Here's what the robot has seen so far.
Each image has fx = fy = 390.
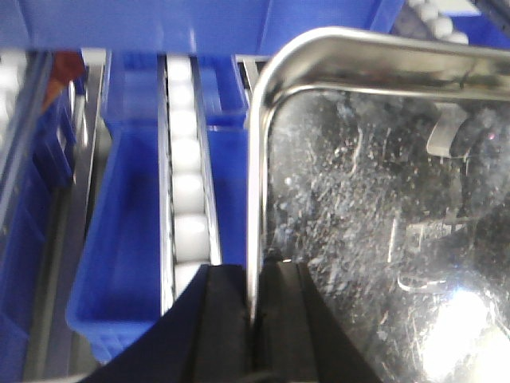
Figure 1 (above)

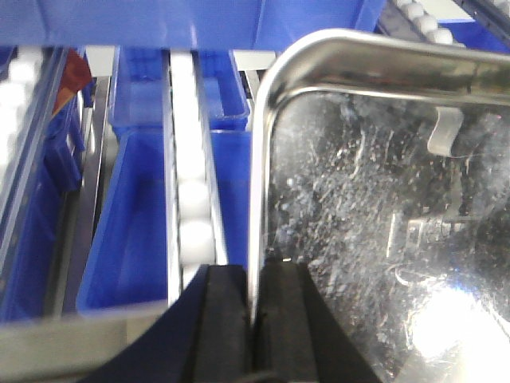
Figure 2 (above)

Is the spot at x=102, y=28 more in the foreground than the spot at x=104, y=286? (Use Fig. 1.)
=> Yep
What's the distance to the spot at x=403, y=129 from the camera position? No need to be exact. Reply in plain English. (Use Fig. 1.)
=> By my estimate, the spot at x=403, y=129 is 0.18 metres from the camera.
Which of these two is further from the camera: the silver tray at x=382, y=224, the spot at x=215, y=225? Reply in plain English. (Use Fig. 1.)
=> Given the silver tray at x=382, y=224 and the spot at x=215, y=225, the farther one from the lens is the spot at x=215, y=225.
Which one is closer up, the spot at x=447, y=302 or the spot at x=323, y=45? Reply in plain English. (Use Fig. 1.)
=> Measured from the camera, the closer of the spot at x=447, y=302 and the spot at x=323, y=45 is the spot at x=323, y=45.
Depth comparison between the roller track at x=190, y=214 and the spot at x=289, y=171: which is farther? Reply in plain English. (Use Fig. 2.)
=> From the camera's viewpoint, the farther of the roller track at x=190, y=214 and the spot at x=289, y=171 is the roller track at x=190, y=214.
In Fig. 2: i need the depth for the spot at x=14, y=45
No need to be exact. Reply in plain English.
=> By my estimate, the spot at x=14, y=45 is 0.38 metres from the camera.
